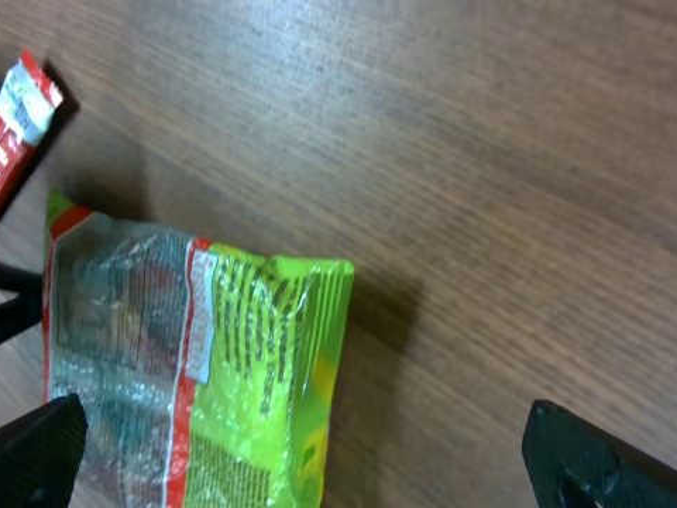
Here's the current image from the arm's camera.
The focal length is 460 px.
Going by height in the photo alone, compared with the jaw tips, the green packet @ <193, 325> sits higher.
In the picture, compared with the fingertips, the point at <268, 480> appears lower.
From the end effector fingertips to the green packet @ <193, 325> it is 86 mm.
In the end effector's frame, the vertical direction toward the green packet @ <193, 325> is down.
